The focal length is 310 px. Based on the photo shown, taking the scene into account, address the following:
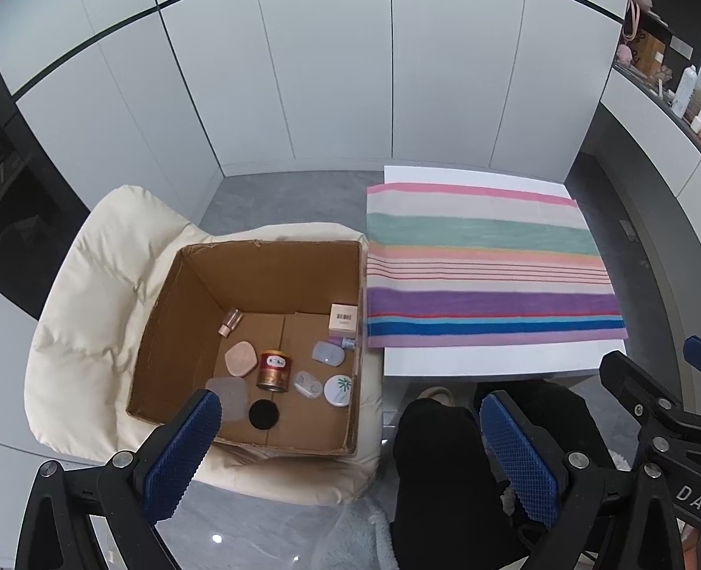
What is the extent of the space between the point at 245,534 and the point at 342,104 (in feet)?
5.29

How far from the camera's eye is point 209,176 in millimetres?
1403

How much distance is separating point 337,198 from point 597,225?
1343 millimetres

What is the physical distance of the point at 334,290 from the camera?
1.716 ft

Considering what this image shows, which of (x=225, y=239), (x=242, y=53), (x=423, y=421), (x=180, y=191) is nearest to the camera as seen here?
(x=423, y=421)

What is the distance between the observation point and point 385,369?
1.651 feet

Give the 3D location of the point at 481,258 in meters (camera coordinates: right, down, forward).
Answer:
(0.270, -0.057, 0.604)

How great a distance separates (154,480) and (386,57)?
4.197 ft

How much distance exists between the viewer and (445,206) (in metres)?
0.69

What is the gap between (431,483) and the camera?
32.8cm

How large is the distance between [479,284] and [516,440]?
0.54 metres

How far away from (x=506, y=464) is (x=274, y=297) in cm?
51.7

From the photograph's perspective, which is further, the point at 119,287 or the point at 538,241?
the point at 538,241

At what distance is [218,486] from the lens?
1.157 feet

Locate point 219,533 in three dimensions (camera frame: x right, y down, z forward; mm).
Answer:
(-420, 778, 684)

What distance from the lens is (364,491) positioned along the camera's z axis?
1.255 ft

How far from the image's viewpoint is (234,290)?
0.54m

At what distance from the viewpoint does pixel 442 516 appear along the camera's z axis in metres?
0.28

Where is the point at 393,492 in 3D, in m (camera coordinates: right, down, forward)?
(0.126, 0.601, 0.755)

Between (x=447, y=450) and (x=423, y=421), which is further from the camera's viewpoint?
(x=423, y=421)

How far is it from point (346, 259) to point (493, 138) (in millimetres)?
1144

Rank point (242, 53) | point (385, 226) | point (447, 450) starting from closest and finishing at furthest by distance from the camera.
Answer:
1. point (447, 450)
2. point (385, 226)
3. point (242, 53)

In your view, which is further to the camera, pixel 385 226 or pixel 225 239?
pixel 385 226
